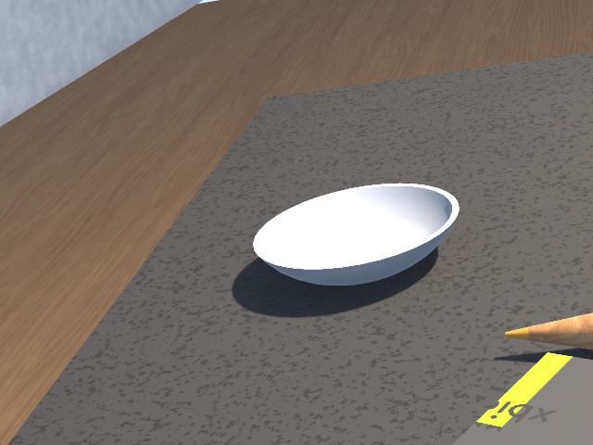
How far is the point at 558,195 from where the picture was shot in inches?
24.41

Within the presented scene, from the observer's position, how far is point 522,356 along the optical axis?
0.48 metres

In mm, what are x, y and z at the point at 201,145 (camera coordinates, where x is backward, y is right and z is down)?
(-3506, -256, -208)

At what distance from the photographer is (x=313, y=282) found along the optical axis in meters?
0.56

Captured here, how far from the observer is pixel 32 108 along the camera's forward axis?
430.0 centimetres

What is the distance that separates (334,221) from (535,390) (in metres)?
0.24

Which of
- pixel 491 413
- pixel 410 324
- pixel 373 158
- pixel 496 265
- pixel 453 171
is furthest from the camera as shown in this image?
pixel 373 158

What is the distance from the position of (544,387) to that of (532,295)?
138 millimetres

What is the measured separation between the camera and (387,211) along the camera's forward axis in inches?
24.35

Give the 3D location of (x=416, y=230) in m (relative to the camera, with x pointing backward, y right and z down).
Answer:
(-0.602, 0.055, 0.004)

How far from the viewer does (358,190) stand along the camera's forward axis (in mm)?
626

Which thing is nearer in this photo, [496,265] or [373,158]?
[496,265]

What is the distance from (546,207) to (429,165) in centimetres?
10.1

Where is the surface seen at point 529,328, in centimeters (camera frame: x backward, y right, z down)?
(-47.7, 8.5, 3.9)

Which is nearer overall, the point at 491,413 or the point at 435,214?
the point at 491,413

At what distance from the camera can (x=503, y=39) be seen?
3867 millimetres

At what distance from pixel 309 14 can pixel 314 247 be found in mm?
4217

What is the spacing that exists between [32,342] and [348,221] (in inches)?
77.99

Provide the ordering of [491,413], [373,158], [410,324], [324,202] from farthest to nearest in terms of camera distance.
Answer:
[373,158] > [324,202] > [410,324] > [491,413]

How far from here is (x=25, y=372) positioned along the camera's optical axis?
2396 mm

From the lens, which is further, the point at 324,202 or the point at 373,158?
the point at 373,158

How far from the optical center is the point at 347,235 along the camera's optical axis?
616 mm

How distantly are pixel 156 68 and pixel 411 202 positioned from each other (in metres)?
3.92
